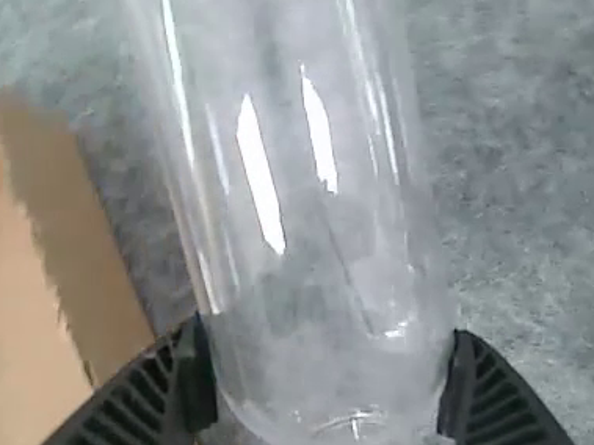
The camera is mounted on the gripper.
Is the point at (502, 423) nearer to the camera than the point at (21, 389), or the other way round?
the point at (502, 423)

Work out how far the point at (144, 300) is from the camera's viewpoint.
about 25.2cm

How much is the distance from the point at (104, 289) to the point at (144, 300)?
about 2.2cm

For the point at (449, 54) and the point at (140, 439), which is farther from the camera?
the point at (449, 54)

